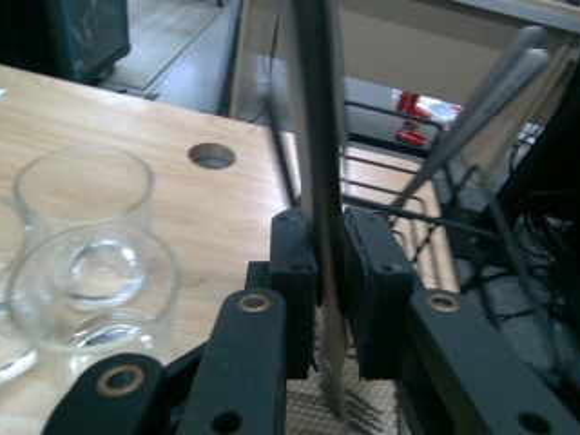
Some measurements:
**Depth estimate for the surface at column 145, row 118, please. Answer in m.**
0.446m

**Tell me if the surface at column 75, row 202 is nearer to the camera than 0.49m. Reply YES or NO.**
YES

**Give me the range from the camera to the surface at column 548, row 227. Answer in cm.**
136.6cm

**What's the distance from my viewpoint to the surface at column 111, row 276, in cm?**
23.8cm

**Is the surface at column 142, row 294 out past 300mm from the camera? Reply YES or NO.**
NO

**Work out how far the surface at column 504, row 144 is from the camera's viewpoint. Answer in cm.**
167.7cm

